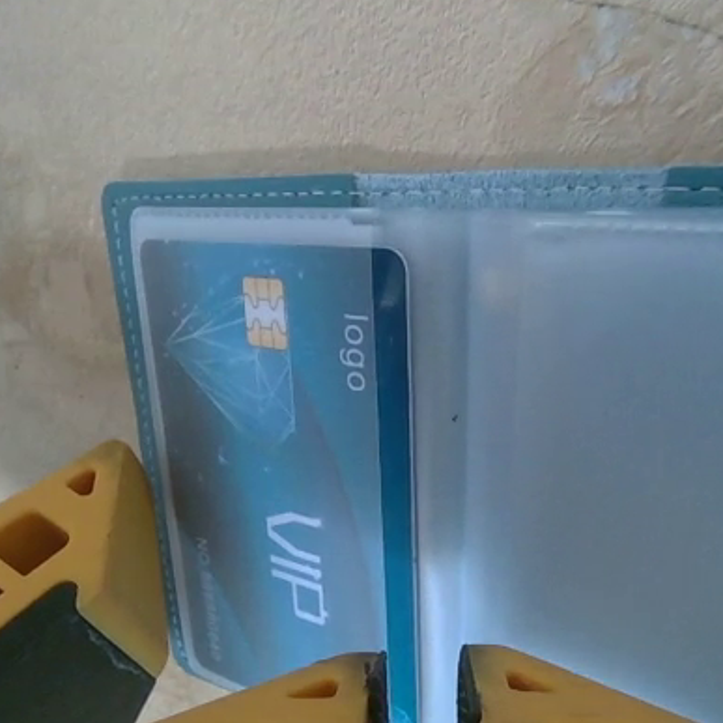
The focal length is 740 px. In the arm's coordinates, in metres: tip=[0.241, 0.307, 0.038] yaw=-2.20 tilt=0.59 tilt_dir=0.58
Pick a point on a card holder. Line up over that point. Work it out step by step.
Card holder: at (716, 481)
Spot straight below the gripper: (504, 605)
Offset right in the picture ~ 0.028 m
Offset up in the picture ~ 0.026 m
Picture right, in the arm's axes = (cos(yaw), sin(yaw)) = (cos(-2.20), sin(-2.20)) = (-0.589, -0.808)
Picture up, in the arm's axes = (-sin(yaw), cos(yaw)) = (0.808, -0.589)
Move = offset right * picture right + offset up * picture up = 0.028 * (-0.589, -0.808) + 0.026 * (0.808, -0.589) = (0.005, -0.038) m
Target = tip + move = (0.241, 0.307) + (0.005, -0.038) = (0.246, 0.269) m
Distance to move = sqrt(0.005**2 + (-0.038)**2) = 0.038 m
Already lined up (within 0.02 m)? 0.038 >= 0.02, so no
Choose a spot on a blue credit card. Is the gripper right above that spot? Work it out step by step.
Blue credit card: at (277, 344)
Spot straight below the gripper: (504, 605)
Offset right in the picture ~ -0.037 m
Offset up in the picture ~ 0.037 m
Picture right, in the arm's axes = (cos(yaw), sin(yaw)) = (cos(-2.20), sin(-2.20)) = (-0.589, -0.808)
Picture up, in the arm's axes = (-sin(yaw), cos(yaw)) = (0.808, -0.589)
Move = offset right * picture right + offset up * picture up = -0.037 * (-0.589, -0.808) + 0.037 * (0.808, -0.589) = (0.052, 0.008) m
Target = tip + move = (0.241, 0.307) + (0.052, 0.008) = (0.293, 0.315) m
Distance to move = sqrt(0.052**2 + 0.008**2) = 0.053 m
Lined up (within 0.02 m)? 0.053 >= 0.02, so no
